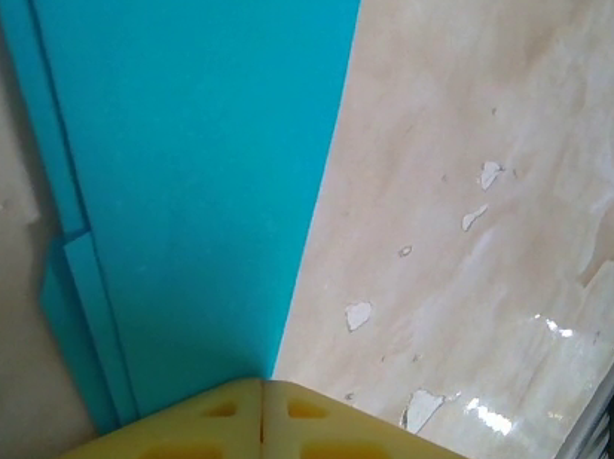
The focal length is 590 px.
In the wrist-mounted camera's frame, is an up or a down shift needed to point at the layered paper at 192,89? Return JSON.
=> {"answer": "up"}
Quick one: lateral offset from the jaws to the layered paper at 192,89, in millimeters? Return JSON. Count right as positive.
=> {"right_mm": -9}
